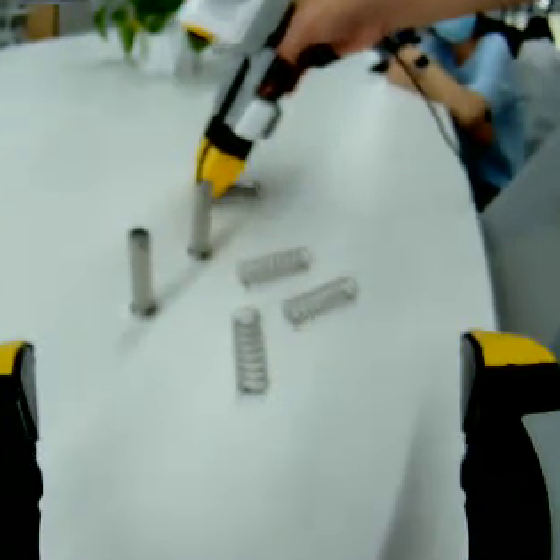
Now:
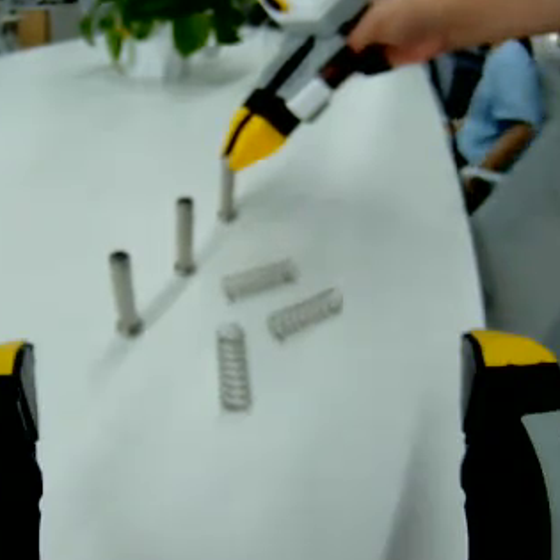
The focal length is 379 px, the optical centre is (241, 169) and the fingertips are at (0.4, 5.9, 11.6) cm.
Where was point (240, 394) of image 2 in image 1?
[256, 377]
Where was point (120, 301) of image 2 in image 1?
[135, 282]
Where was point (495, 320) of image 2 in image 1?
[505, 312]
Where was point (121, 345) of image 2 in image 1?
[136, 327]
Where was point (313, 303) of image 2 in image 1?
[329, 290]
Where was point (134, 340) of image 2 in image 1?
[149, 322]
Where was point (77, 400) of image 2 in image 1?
[88, 383]
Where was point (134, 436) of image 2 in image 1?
[147, 419]
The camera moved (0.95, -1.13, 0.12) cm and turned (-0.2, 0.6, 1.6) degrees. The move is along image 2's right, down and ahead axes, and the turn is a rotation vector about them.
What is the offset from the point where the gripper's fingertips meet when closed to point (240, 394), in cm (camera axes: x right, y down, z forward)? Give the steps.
Same point in image 1: (256, 377)
Lens distortion: too large to triangulate
Estimated depth ≈ 17.5 cm
Right of the camera ≈ -0.1 cm
Down from the camera ≈ 11.9 cm
Offset = (right, down, depth) - fingertips = (-0.1, 11.9, 17.5) - (0.4, 5.9, 11.6) = (-0.5, 6.0, 5.9) cm
Between the fingers? no
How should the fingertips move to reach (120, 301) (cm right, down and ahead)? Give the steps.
Same point in image 1: (135, 282)
Lens distortion: too large to triangulate
Estimated depth ≈ 19.2 cm
Right of the camera ≈ -6.7 cm
Down from the camera ≈ 7.3 cm
Offset = (right, down, depth) - fingertips = (-6.7, 7.3, 19.2) - (0.4, 5.9, 11.6) = (-7.1, 1.4, 7.6) cm
Between the fingers? no
